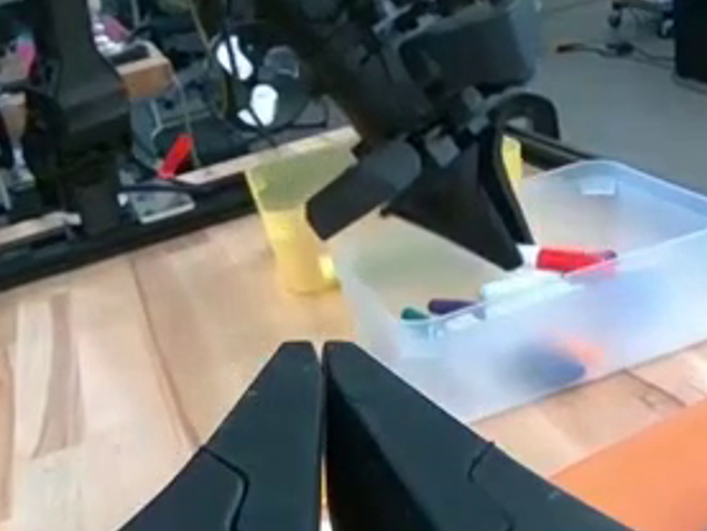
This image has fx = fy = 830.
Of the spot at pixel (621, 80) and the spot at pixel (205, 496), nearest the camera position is the spot at pixel (205, 496).
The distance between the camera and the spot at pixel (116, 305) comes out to 632 mm.
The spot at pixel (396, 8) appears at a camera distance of 416 mm.
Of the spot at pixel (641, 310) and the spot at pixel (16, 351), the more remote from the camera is the spot at pixel (16, 351).
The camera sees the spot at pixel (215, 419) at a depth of 463 mm.
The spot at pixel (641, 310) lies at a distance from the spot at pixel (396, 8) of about 191 mm.
